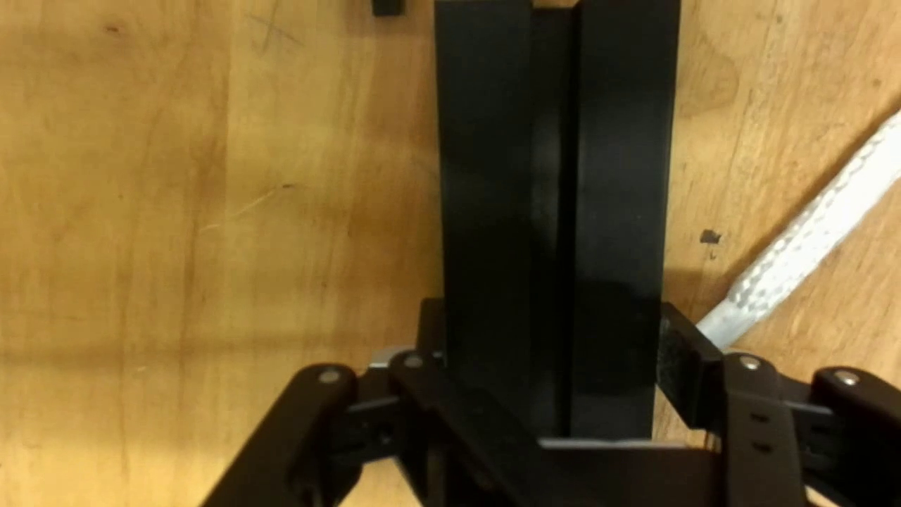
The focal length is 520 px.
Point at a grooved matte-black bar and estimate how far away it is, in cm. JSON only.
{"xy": [627, 29], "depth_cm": 13.1}
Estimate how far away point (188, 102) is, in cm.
15.0
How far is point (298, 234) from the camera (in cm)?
16.1
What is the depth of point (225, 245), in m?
0.16
